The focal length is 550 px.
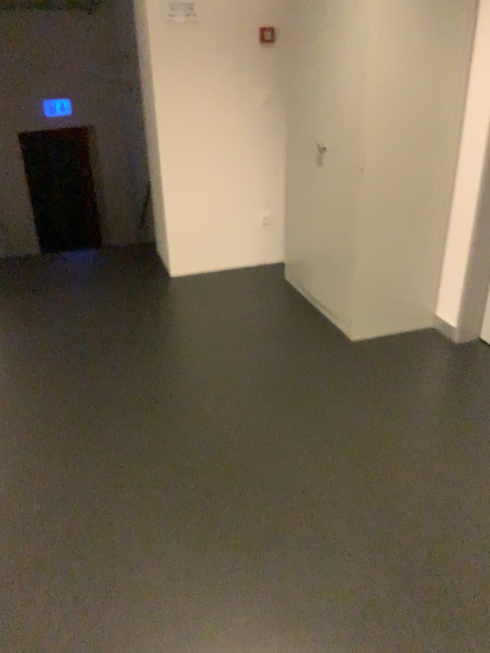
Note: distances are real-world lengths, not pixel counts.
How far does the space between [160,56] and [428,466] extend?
2.79 m

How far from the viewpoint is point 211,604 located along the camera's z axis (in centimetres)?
156

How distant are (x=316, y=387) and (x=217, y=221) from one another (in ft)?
5.69

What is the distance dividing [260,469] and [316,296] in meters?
1.49

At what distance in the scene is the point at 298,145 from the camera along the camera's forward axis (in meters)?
3.28

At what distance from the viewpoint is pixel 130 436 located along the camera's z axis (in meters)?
2.27

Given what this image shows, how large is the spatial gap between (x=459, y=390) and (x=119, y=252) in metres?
2.94

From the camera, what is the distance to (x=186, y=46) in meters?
3.34

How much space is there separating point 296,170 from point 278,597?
2.49 metres

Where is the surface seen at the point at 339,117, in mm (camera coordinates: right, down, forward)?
(475, -1005, 2736)

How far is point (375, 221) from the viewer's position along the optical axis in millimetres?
2725

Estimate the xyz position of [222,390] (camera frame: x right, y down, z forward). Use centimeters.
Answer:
(-10, 33, 258)

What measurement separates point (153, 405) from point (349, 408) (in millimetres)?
873

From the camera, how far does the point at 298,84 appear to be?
3.15 meters

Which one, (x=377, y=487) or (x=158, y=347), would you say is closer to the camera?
(x=377, y=487)

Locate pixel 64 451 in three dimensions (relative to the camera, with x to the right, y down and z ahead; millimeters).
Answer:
(-717, 526, 2188)

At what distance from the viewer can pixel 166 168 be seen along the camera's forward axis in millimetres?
3600

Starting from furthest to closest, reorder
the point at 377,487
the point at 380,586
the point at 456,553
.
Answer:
the point at 377,487 > the point at 456,553 > the point at 380,586

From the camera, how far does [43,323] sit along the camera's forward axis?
10.6 feet

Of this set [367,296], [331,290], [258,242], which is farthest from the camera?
[258,242]

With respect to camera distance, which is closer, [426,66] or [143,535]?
[143,535]

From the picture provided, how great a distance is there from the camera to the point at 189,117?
3.53 meters

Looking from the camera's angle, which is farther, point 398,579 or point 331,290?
point 331,290
